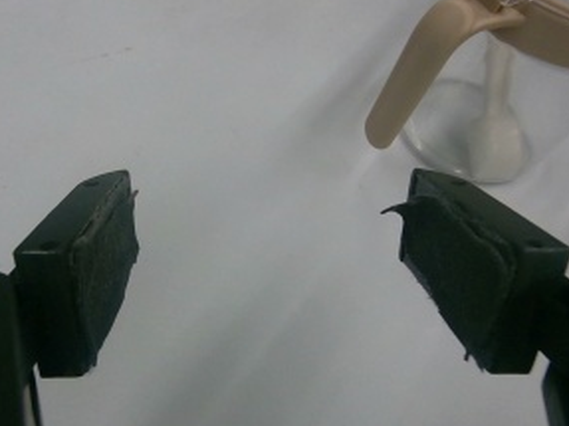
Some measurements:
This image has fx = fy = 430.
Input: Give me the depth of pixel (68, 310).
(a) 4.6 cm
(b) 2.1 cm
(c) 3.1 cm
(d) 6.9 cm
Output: (d)
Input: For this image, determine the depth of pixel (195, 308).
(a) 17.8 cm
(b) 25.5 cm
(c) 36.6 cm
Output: (a)
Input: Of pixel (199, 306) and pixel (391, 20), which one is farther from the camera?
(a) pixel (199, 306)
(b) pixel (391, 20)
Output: (b)
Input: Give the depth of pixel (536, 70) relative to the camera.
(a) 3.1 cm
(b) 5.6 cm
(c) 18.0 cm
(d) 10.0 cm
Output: (c)
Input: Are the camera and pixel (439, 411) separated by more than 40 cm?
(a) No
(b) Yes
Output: (a)
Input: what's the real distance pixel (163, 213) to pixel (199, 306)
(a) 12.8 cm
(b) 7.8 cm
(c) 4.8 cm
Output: (c)
